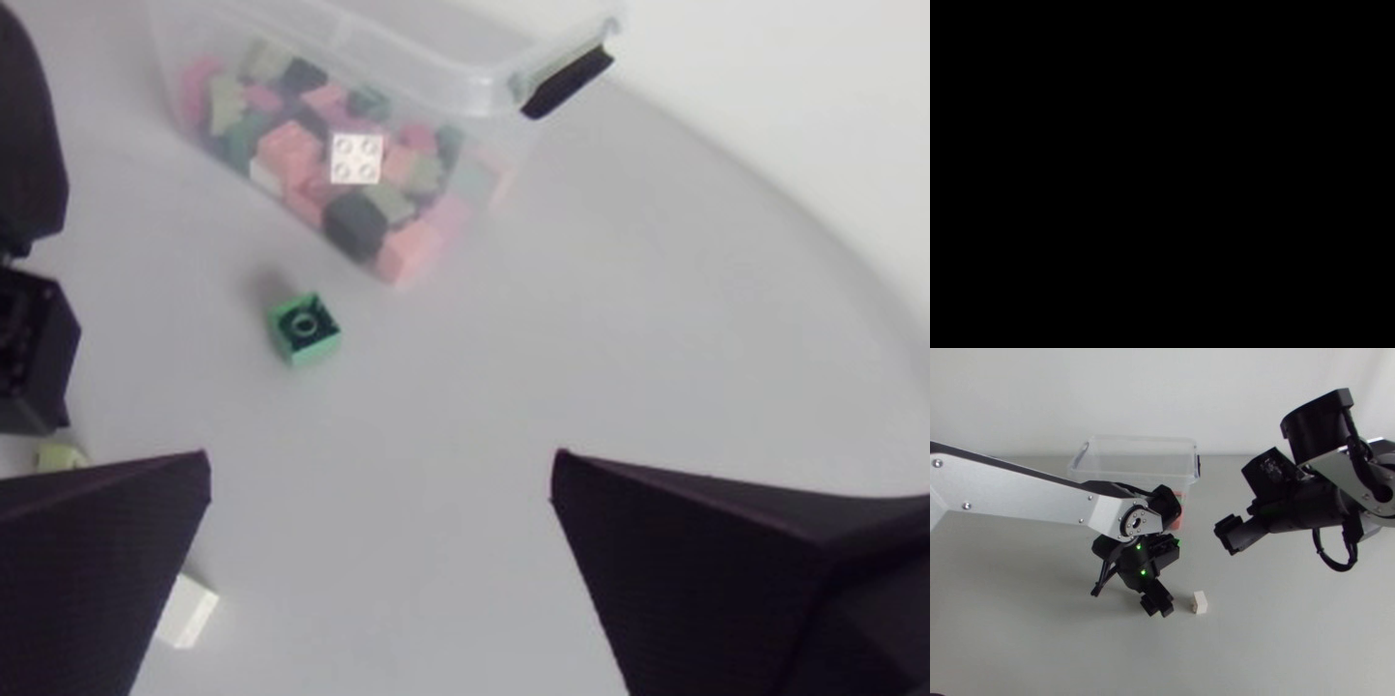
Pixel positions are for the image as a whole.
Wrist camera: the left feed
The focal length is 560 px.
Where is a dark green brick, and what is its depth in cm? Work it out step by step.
Location: (307, 327)
Edges: (276, 342), (330, 314)
Size in pixels = sqrt((330 - 276)^2 + (342 - 314)^2) = 61 px
Actual size ≈ 3.5 cm
Distance from the camera = focal length * actual size / size in pixels = 560 * 3.5 / 61 = 32.1 cm
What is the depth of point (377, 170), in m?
0.276
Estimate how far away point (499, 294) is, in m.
0.362
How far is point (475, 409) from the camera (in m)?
0.315
